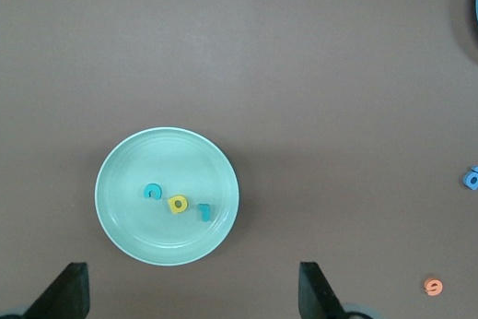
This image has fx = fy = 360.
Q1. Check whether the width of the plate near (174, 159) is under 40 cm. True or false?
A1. True.

